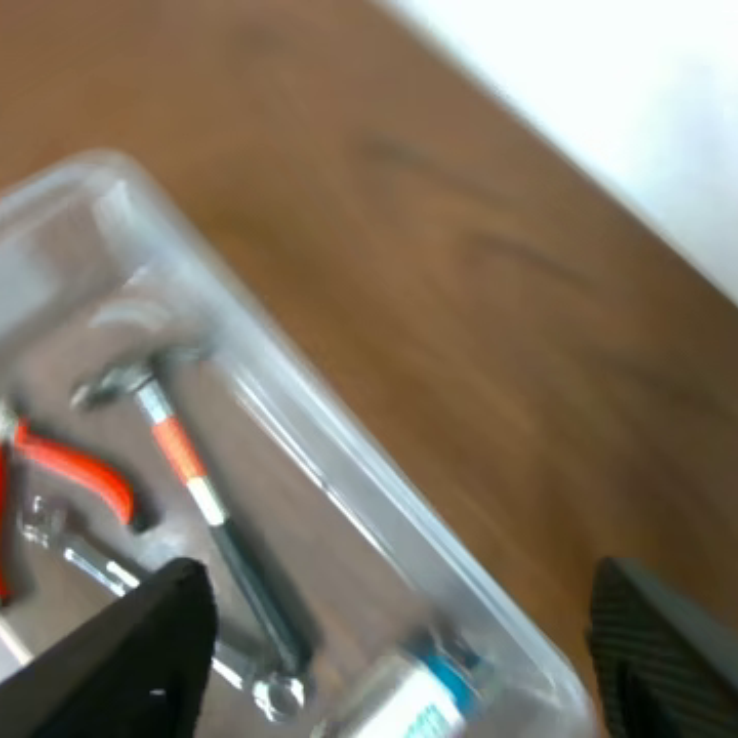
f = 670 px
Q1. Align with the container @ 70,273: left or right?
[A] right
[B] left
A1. B

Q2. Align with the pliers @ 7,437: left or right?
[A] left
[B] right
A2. A

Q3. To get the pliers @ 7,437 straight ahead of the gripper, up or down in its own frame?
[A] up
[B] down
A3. B

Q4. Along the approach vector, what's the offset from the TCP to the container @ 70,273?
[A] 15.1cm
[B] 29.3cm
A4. B

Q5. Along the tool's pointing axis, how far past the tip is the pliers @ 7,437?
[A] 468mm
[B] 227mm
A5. B

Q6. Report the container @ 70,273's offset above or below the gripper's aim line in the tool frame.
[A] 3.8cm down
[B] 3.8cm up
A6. A

